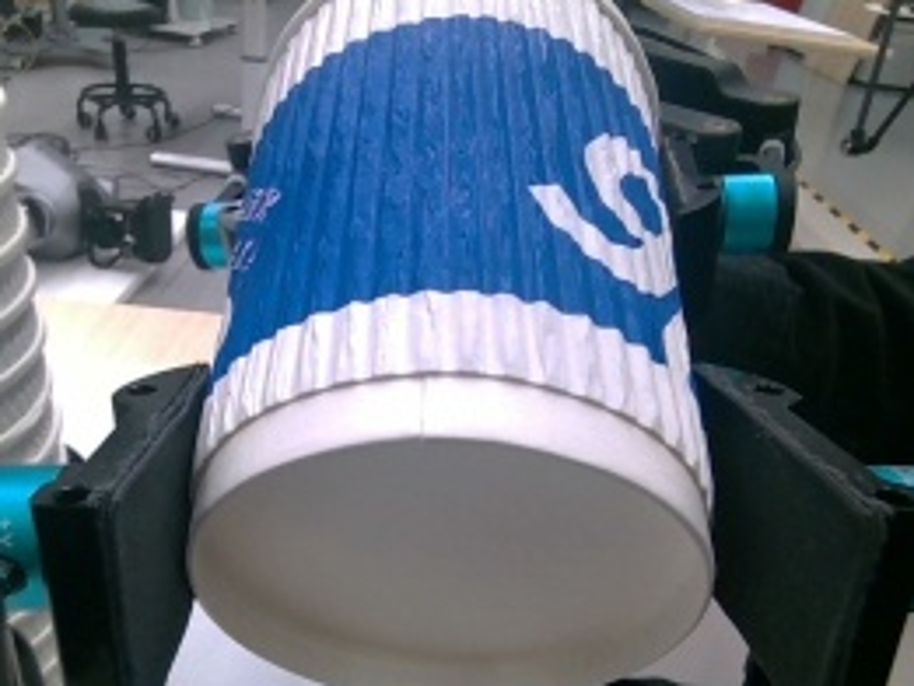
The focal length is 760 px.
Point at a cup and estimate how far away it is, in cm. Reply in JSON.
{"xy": [449, 365], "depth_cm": 7.8}
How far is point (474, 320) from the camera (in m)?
0.082
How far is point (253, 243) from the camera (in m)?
0.107
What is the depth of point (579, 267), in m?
0.089
